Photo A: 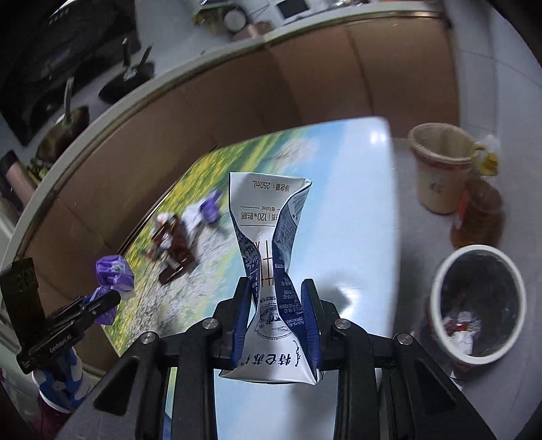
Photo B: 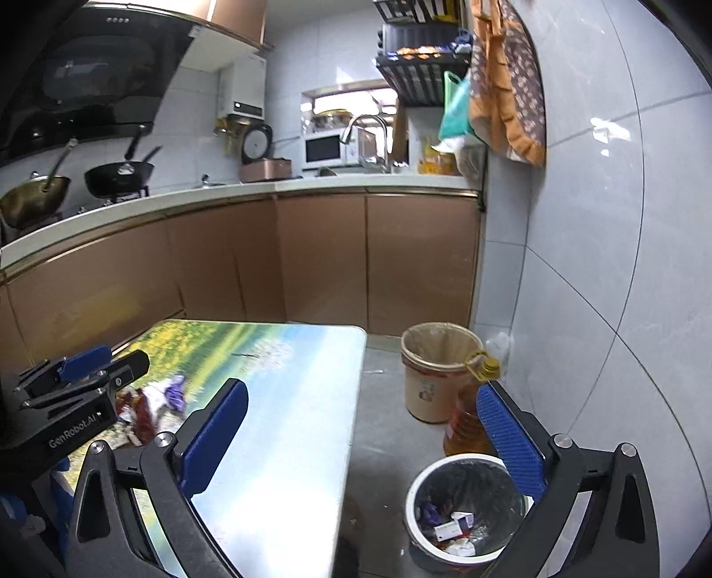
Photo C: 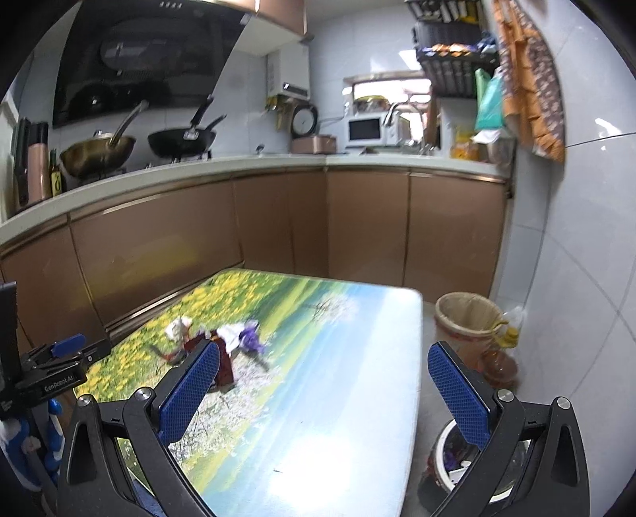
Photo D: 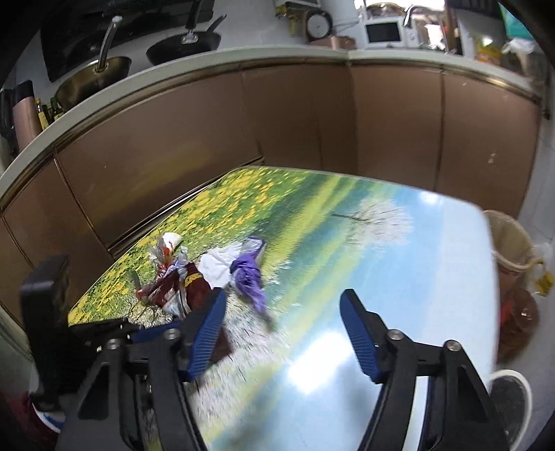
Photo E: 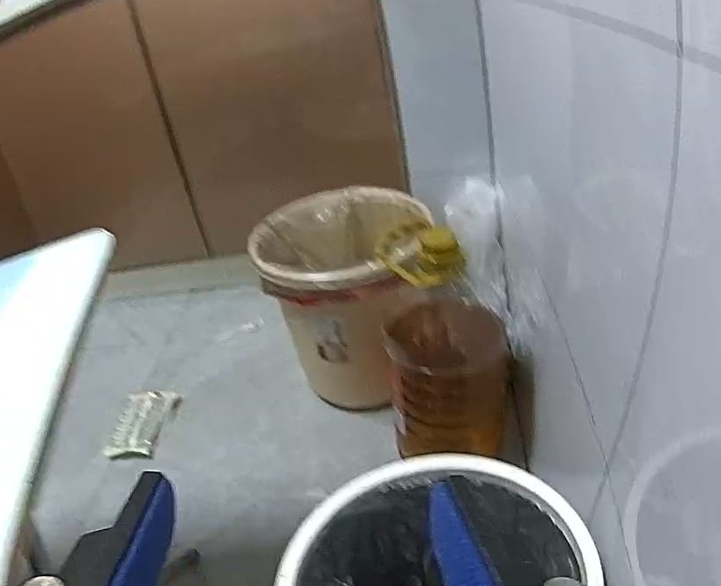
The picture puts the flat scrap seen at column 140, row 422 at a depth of 904 millimetres.
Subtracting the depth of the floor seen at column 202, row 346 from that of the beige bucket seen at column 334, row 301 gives -357 millimetres.
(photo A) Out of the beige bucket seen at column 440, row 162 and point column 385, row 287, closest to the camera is point column 385, row 287.
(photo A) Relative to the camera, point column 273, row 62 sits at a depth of 865 millimetres.
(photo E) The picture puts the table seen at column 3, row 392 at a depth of 295 millimetres.
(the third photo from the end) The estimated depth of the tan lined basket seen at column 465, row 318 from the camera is 884 millimetres.
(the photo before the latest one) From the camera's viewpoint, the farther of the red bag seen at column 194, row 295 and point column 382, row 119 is point column 382, row 119.
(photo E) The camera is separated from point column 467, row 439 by 672 millimetres.
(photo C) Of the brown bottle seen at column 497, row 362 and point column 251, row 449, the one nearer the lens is point column 251, row 449.
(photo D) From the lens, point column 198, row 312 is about 92 millimetres away.
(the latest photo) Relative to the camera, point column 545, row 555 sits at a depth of 399 millimetres.
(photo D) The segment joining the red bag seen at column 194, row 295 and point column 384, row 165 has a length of 1065 millimetres.
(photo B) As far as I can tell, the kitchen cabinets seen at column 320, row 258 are 1230 millimetres from the camera.
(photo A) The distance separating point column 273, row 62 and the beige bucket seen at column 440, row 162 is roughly 966 millimetres.
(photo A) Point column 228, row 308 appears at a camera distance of 89 millimetres.
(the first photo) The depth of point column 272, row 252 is 113 millimetres.
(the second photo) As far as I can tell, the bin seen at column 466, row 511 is 478 millimetres from the camera.
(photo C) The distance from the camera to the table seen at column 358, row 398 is 307 millimetres.
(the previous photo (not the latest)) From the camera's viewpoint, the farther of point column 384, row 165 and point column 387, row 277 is point column 384, row 165.
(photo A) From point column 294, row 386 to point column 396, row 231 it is 182 millimetres.
